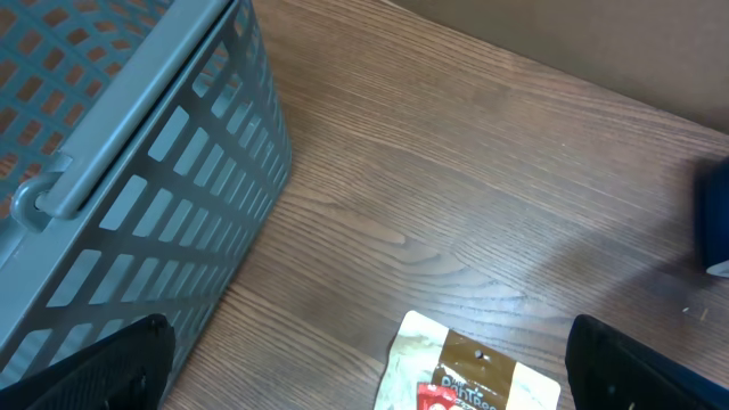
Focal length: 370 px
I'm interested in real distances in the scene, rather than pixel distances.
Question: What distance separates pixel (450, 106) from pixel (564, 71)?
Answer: Looks like 142 mm.

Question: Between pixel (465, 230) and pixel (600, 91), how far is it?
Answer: Looks like 231 mm.

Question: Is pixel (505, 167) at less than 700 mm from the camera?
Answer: Yes

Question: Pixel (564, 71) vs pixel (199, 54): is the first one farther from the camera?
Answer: Yes

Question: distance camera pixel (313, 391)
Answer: About 356 mm from the camera.

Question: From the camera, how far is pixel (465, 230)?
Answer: The camera is 388 mm from pixel (465, 230).

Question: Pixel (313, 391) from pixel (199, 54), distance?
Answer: About 312 mm, straight-line.

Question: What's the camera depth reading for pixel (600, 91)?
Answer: Roughly 421 mm from the viewpoint.

